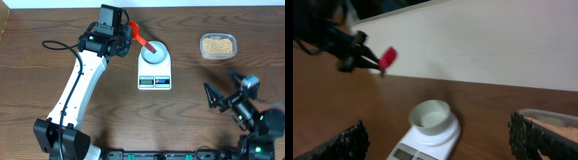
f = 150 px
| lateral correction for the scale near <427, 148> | 2.0 cm left |
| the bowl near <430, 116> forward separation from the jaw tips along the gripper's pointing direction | 30.6 cm |
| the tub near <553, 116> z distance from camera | 34.0 cm |
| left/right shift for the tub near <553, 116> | 28.3 cm right |
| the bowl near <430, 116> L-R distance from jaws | 1.4 cm left |
